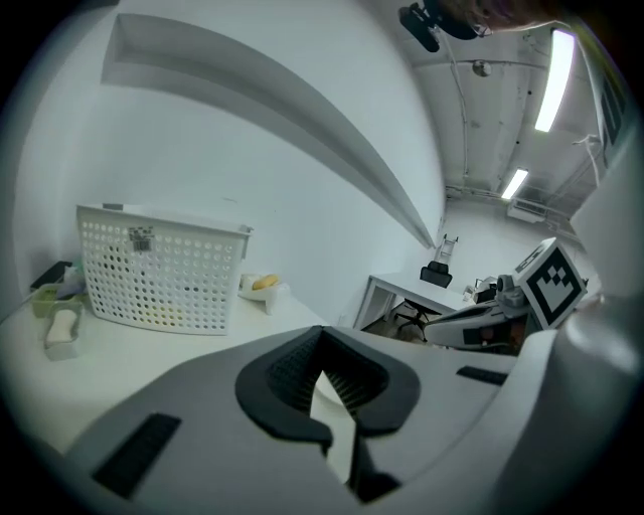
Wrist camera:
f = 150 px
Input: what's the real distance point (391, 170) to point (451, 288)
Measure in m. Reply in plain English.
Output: Roughly 4.30 m.
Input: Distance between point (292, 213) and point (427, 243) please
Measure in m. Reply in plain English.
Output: 3.69 m
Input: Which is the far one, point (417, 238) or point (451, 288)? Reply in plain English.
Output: The farther one is point (451, 288).
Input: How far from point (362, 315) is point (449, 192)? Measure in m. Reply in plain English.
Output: Somewhere around 4.39 m.
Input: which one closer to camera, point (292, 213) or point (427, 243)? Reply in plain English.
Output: The nearer one is point (292, 213).
